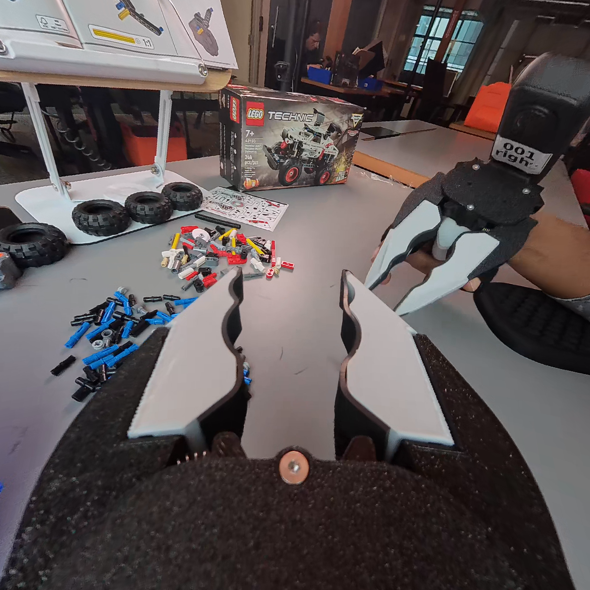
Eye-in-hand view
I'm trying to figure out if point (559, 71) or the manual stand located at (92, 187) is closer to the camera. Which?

Closer: point (559, 71)

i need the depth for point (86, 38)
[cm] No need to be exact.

The camera is 24cm from point (86, 38).

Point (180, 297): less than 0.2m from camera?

Nope

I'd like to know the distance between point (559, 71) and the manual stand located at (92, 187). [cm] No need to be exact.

approx 51cm

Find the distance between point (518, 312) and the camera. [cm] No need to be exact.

About 31cm from the camera.

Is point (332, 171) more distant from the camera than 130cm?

Nope

